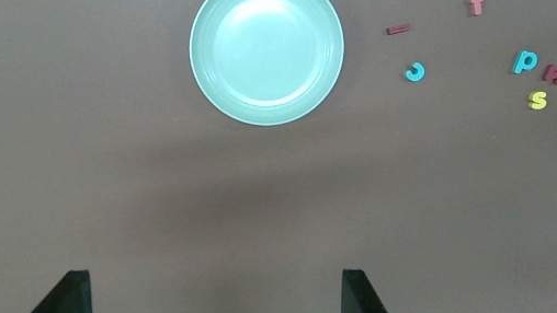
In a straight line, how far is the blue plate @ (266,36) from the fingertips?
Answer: 433 mm.
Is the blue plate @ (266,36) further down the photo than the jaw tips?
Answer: No.
